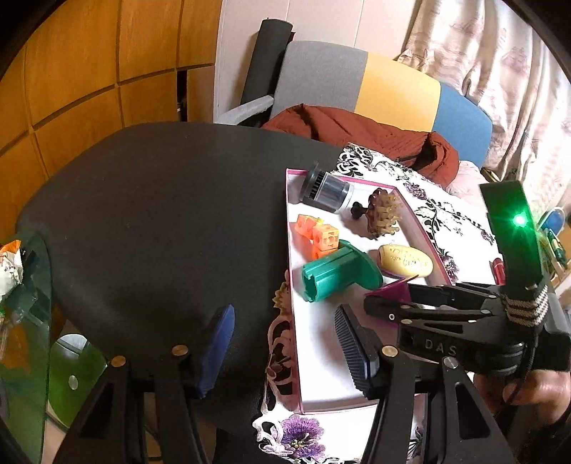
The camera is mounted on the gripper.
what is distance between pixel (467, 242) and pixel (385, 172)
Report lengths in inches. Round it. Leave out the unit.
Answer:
9
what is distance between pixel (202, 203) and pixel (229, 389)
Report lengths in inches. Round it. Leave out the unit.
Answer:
9
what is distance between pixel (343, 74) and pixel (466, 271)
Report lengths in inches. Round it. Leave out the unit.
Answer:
37
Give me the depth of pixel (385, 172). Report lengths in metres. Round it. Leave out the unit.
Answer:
0.43
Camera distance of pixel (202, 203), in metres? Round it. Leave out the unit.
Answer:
0.28
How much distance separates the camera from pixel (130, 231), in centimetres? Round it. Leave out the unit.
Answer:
23
